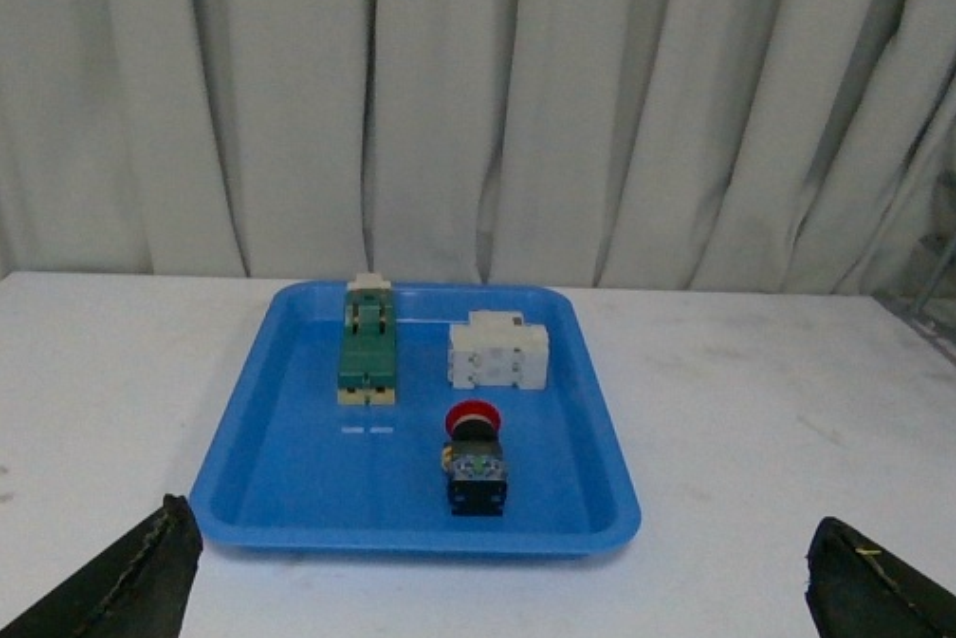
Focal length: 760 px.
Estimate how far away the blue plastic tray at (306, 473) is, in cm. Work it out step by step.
True span ≈ 26.2 cm
Opposite edges: (225, 413), (609, 423)
Apparent span = √((609 - 225)² + (423 - 413)²) = 384 px
Distance from the camera = focal length · true span / apparent span = 760 · 26.2 / 384 = 51.9 cm
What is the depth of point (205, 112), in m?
0.648
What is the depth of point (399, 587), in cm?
42.8
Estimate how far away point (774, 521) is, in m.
0.484
